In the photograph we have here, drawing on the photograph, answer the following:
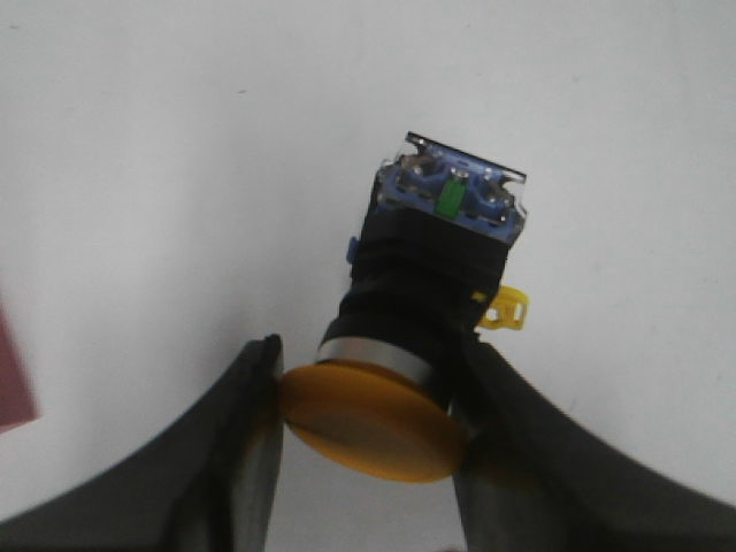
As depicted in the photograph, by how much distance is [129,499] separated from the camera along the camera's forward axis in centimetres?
6.3

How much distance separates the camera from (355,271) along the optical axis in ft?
0.41

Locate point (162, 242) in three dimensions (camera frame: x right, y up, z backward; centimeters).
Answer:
(-6.8, 0.3, -18.6)

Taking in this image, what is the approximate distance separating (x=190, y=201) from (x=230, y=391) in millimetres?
106

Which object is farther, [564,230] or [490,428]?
[564,230]

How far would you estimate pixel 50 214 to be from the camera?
0.607 feet

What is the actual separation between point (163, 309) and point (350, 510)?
0.281 ft

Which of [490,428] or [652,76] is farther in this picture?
[652,76]

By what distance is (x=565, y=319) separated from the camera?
18.8cm

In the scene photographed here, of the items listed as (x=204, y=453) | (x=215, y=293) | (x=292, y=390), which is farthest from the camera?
(x=215, y=293)

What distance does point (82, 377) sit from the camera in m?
0.18

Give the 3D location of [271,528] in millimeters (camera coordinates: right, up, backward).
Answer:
(-30, -85, -173)

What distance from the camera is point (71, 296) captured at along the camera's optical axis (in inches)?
7.14

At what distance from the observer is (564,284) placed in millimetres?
190

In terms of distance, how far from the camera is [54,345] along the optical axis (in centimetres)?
17.9

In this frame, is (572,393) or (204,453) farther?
(572,393)

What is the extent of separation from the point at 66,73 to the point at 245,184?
0.07m

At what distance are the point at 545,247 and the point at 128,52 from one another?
6.22 inches

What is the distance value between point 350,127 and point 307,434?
4.47 inches

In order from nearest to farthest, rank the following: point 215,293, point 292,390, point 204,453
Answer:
point 204,453, point 292,390, point 215,293

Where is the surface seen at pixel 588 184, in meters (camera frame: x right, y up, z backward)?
(0.076, 0.023, -0.196)

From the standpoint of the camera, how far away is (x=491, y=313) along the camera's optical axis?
0.16 metres

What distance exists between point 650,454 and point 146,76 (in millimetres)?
208
